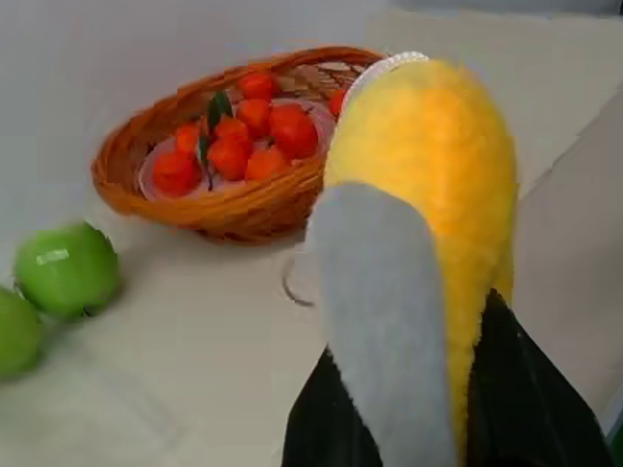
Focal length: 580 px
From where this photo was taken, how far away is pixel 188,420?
roughly 36.2 centimeters

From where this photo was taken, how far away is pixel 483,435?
roughly 5.8 centimeters

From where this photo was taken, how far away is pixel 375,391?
roughly 6.0 centimeters

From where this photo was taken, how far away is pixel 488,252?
roughly 7.3 centimeters

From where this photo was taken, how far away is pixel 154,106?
roughly 59.5 centimeters

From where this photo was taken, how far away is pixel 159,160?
roughly 52.1 centimeters

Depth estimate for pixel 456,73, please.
roughly 8.5 centimeters

